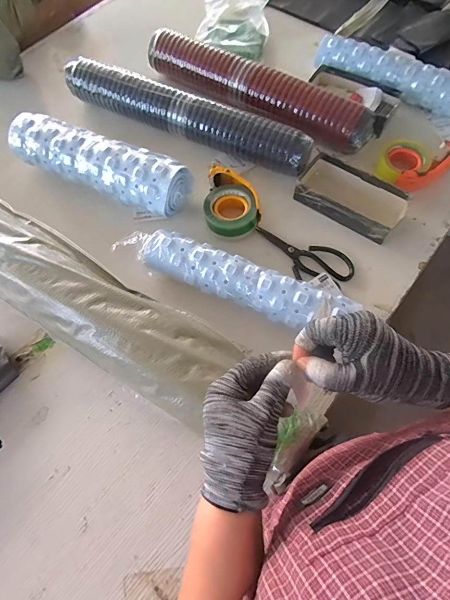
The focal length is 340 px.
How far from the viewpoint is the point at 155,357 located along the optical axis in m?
0.517

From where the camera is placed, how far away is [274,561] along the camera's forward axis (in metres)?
0.263

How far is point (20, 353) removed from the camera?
633 mm

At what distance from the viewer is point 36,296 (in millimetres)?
575

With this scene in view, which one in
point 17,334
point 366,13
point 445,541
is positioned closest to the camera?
point 445,541

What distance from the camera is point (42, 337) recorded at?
64.5 cm

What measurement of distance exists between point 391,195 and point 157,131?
568 millimetres

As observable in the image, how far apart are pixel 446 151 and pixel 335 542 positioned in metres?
0.836

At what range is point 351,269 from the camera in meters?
0.681

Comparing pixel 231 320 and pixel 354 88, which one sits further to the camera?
pixel 354 88

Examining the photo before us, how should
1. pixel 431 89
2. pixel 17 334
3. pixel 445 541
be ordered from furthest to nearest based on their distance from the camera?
pixel 431 89, pixel 17 334, pixel 445 541

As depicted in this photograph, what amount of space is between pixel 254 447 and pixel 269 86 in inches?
32.57

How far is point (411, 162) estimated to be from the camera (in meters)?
0.769

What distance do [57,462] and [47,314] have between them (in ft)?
0.789

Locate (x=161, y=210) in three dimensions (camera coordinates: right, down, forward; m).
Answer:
(-0.129, -0.180, 0.696)

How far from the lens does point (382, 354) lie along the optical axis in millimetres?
295

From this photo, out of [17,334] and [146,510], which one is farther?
[17,334]

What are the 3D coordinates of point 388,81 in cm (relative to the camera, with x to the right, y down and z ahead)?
(40.4, -54.2, 85.3)

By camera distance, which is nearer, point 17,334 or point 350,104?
point 17,334

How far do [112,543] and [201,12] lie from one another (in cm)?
137.8

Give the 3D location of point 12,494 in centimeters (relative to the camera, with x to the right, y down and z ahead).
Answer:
(-32.7, 30.0, 53.1)

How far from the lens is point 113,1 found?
110.1cm

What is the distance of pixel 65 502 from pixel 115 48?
1314 millimetres
